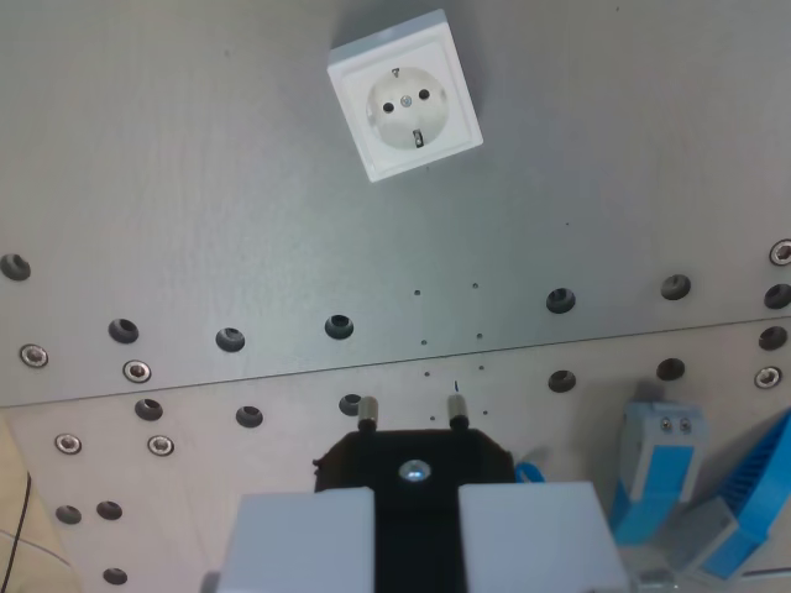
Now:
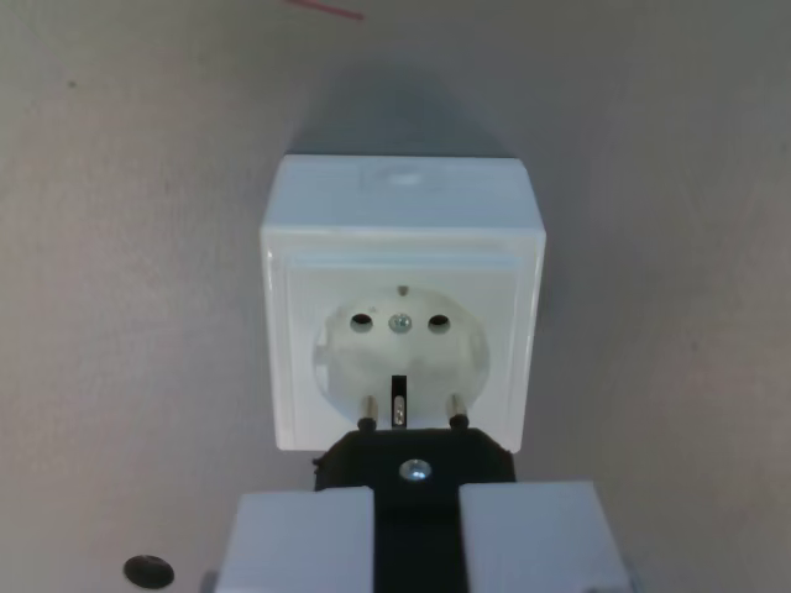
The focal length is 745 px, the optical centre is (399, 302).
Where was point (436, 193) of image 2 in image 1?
[400, 31]
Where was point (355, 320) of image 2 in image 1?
[385, 108]
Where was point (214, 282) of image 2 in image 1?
[318, 132]
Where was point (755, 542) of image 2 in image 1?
[672, 190]
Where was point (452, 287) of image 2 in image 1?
[416, 62]
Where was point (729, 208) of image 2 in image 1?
out of view
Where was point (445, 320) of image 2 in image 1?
[427, 92]
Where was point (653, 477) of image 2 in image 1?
[590, 167]
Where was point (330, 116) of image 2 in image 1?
[344, 22]
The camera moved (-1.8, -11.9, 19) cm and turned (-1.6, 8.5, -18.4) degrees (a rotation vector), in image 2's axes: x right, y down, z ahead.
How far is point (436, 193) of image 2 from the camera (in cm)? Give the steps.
In image 1: (400, 31)
Lens distortion: small
Corrected for the turn = (400, 31) rotated by (1.6, -8.5, 18.4) degrees = (381, 4)
Parallax in y = 4 − 193 = -189 px
Pixels from centre = 4 − 302 = -298 px
Depth = (focal length × move down − pixels from centre × move ahead) ÷ parallax = (745 × (-11.9) − (-298) × 19) ÷ (-189) = (-8865.5 − (-5662)) ÷ (-189) = -3203.5 ÷ (-189) = 16.9 cm
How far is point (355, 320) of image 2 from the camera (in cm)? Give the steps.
In image 1: (385, 108)
Lens distortion: small
Corrected for the turn = (385, 108) rotated by (1.6, -8.5, 18.4) degrees = (341, 72)
Parallax in y = 72 − 320 = -248 px
Pixels from centre = 72 − 302 = -230 px
Depth = (focal length × move down − pixels from centre × move ahead) ÷ parallax = (745 × (-11.9) − (-230) × 19) ÷ (-248) = (-8865.5 − (-4370)) ÷ (-248) = -4495.5 ÷ (-248) = 18.1 cm
